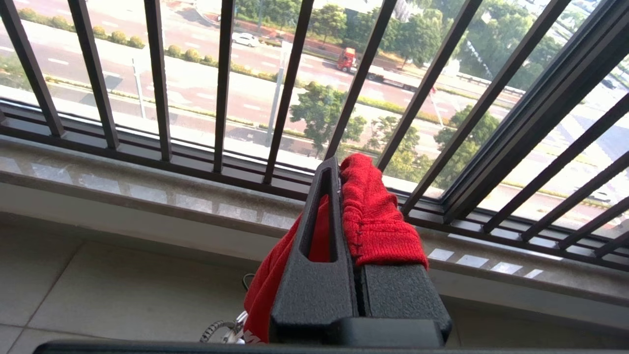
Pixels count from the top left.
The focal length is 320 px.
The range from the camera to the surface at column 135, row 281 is 90.1 centimeters.
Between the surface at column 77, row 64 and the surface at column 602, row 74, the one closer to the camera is the surface at column 602, row 74.
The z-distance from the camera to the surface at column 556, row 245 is 95.8 centimeters.
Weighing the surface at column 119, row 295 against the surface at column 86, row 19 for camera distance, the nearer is the surface at column 86, row 19.
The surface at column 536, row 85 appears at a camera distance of 66.2 centimeters.
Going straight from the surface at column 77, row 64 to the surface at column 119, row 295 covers 59.4 centimeters.
